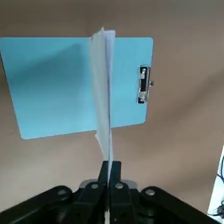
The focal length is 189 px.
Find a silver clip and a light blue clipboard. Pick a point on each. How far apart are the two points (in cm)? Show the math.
Silver clip: pixel (144, 84), depth ≈ 46.6 cm
Light blue clipboard: pixel (46, 90), depth ≈ 40.3 cm
Difference in the image plane ≈ 21.6 cm
Depth difference = 46.6 - 40.3 = 6.3 cm
Distance = √(difference in the image plane² + depth difference²) = √(21.6² + 6.3²) = 22.5 cm
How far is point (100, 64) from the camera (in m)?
0.161
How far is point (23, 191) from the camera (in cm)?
49.8
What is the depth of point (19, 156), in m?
0.450
